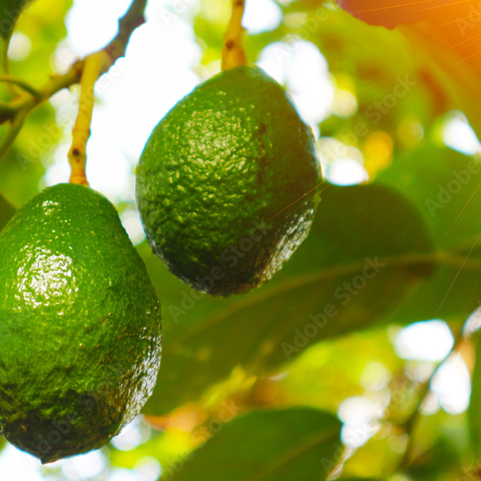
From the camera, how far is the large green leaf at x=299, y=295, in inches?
17.4 in from the camera.
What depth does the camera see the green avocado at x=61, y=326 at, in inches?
Estimated at 11.1 in.
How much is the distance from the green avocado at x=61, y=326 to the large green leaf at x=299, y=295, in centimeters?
Estimated: 19.3 cm.
